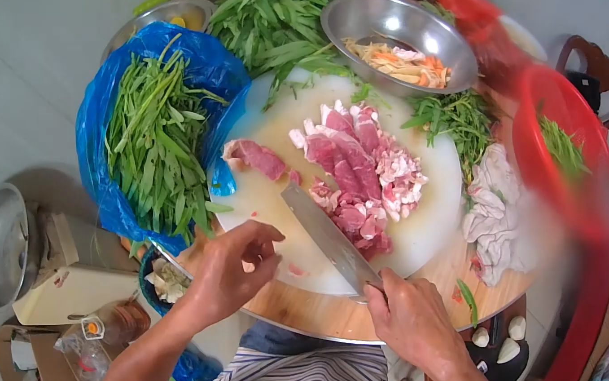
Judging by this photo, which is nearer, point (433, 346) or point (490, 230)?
point (433, 346)

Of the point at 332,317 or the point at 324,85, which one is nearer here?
the point at 332,317

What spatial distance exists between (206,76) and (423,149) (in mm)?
385

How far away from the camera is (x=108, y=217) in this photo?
1.108ft

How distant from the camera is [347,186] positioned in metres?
0.400

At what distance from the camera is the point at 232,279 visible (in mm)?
275

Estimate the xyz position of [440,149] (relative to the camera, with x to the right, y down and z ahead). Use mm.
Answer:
(238, -73, 437)

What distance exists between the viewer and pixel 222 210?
39.8 centimetres

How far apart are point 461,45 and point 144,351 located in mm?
748

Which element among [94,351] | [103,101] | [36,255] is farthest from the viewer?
[94,351]

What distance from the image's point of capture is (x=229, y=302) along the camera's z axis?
273 millimetres

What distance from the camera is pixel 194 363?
863 millimetres

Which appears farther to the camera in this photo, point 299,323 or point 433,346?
point 299,323

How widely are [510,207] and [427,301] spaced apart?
0.278 metres

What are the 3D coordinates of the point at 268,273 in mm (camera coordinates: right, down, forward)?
(-41, 96, 309)

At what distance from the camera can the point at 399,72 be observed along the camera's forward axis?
0.446 metres

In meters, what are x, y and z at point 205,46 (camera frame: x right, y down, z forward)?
(-0.159, -0.244, 0.396)

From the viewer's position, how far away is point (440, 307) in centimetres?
25.8

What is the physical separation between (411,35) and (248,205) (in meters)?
0.485

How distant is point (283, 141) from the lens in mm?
445

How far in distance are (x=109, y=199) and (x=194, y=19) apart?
495mm

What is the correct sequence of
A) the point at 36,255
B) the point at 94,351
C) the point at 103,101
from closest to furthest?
the point at 103,101, the point at 36,255, the point at 94,351

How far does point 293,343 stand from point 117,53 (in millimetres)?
616
